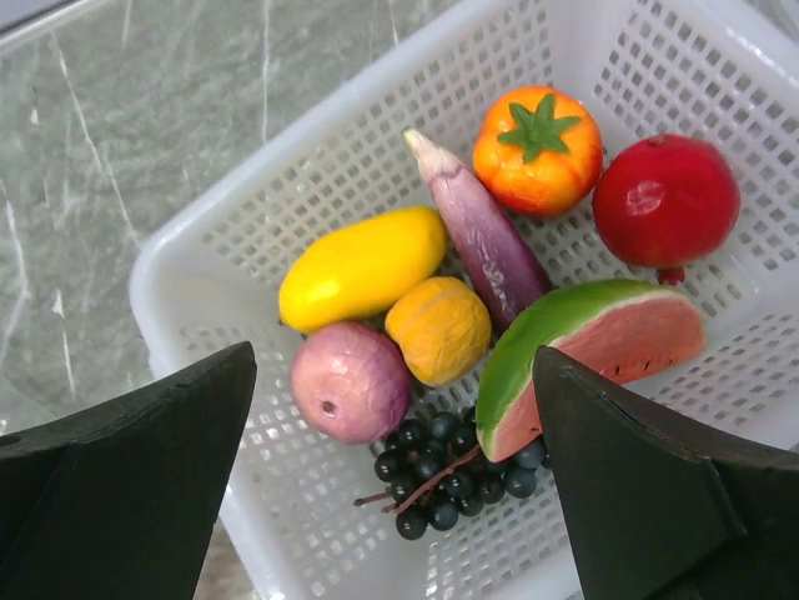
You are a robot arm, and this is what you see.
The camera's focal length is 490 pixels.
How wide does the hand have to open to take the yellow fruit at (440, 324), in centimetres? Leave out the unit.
5.5
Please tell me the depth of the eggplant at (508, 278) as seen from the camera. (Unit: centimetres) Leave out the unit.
28.5
